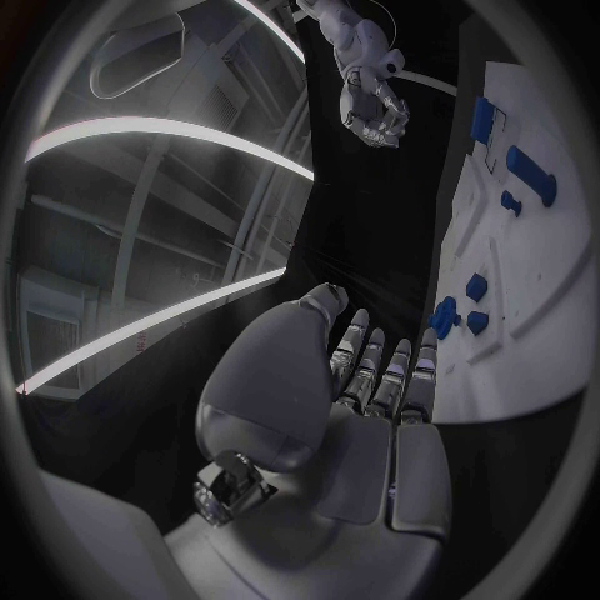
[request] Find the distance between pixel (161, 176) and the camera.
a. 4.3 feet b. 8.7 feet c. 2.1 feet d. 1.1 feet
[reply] a. 4.3 feet
